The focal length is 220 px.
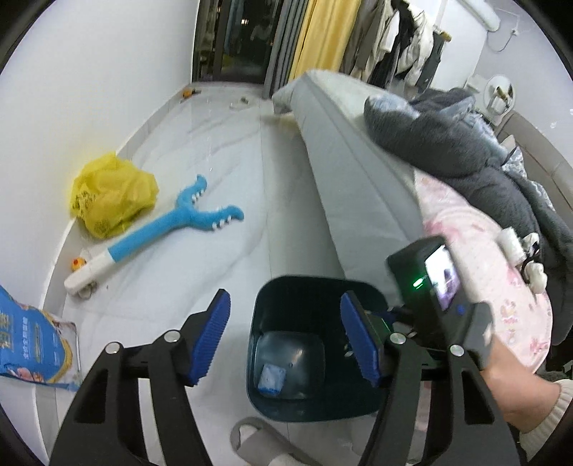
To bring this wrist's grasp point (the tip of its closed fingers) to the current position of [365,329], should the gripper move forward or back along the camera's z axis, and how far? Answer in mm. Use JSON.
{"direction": "back", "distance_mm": 47}

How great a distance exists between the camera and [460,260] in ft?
0.729

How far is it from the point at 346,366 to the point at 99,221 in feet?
2.661

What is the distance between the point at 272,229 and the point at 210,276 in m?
0.271

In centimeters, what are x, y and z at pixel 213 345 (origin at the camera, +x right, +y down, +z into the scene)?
(-3.2, 4.9, 8.8)

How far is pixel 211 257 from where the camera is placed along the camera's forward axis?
0.646 metres

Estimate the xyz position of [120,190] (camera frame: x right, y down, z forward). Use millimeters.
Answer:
(-535, -153, 559)

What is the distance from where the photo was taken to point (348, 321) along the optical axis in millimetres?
104

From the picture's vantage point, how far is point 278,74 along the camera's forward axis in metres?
1.448

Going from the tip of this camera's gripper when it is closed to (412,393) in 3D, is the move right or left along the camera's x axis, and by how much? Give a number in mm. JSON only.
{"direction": "right", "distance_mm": 39}

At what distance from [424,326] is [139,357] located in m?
0.173

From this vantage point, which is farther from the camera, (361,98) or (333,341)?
(361,98)

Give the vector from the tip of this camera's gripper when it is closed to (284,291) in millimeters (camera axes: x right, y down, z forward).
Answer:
(-1, 57, 239)

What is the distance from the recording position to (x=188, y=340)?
0.074 meters

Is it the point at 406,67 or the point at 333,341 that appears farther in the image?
the point at 406,67

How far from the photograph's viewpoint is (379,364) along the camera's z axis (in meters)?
0.065

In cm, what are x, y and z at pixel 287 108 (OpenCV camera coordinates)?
(1.4, -77.1, 115.0)

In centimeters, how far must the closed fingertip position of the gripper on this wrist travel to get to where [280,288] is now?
23.1

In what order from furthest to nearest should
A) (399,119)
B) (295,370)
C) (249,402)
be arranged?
1. (295,370)
2. (249,402)
3. (399,119)

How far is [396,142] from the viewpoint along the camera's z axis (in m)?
0.329

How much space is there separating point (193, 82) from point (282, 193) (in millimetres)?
1776

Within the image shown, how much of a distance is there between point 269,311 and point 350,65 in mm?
1961

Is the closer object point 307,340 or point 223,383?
point 223,383

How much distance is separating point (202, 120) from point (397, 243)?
54.50 inches

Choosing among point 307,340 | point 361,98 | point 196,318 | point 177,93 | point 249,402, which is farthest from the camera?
point 177,93

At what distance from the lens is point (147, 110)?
0.950 metres

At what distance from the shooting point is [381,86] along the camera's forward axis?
146.2cm
